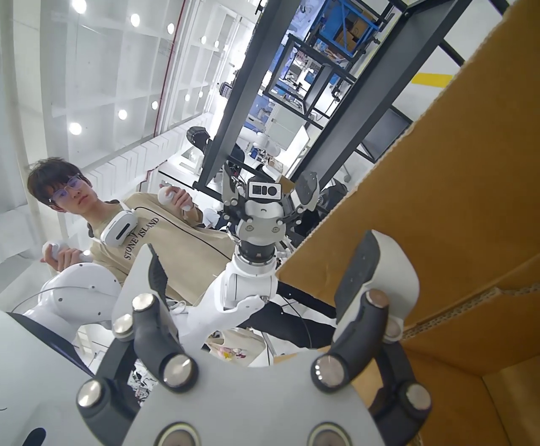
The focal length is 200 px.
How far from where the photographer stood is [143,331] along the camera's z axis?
0.07m

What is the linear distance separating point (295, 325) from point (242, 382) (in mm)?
957

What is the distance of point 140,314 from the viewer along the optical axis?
75 mm

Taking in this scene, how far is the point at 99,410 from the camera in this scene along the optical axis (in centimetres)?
5.8

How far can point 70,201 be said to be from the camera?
71.0cm

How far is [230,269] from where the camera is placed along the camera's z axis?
370 millimetres

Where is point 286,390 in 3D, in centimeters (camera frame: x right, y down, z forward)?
(0.7, 4.8, 5.9)

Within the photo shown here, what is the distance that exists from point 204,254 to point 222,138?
0.41m

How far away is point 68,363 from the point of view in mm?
298

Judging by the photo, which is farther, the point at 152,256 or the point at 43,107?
the point at 43,107

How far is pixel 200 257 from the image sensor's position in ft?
2.45

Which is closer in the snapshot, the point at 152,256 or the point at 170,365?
the point at 170,365

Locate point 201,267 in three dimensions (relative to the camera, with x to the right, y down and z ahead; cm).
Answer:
(-21.9, 16.0, 73.3)

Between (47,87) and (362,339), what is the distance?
4.61 meters

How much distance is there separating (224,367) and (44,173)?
98.5 centimetres

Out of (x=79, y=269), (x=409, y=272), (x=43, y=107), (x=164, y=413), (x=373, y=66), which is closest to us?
(x=164, y=413)

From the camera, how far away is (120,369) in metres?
0.07

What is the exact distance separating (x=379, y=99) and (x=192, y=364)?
26.38 inches

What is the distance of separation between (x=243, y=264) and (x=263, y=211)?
0.10 metres

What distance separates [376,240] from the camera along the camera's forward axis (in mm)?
90

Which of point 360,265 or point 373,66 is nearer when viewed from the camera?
point 360,265

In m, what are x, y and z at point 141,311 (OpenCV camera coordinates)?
(-0.045, 0.032, 0.075)

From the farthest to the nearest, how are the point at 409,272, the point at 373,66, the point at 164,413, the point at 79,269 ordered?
the point at 373,66 > the point at 79,269 > the point at 409,272 > the point at 164,413
